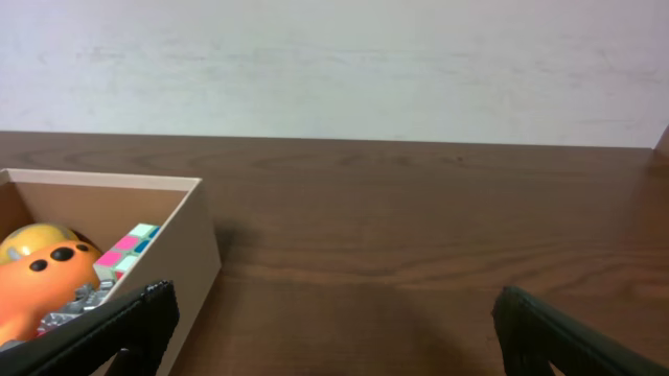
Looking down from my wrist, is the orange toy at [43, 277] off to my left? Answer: yep
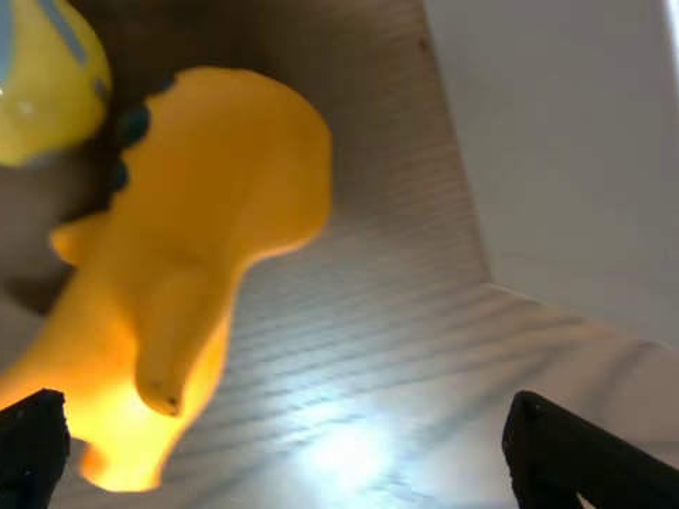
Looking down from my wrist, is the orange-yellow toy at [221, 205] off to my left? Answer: yep
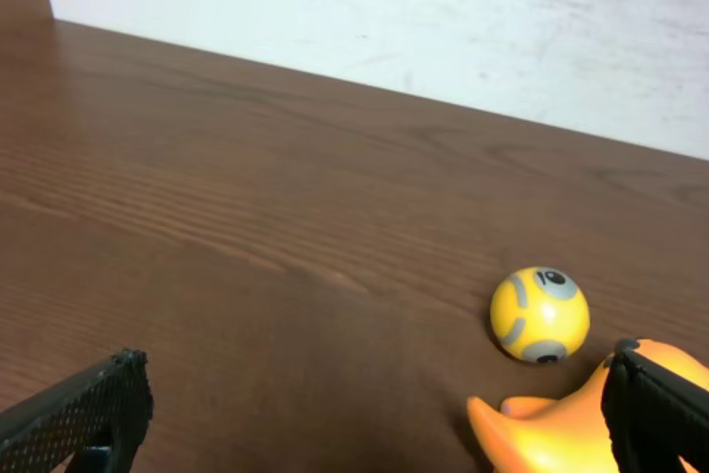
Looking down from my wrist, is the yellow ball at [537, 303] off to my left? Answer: nope
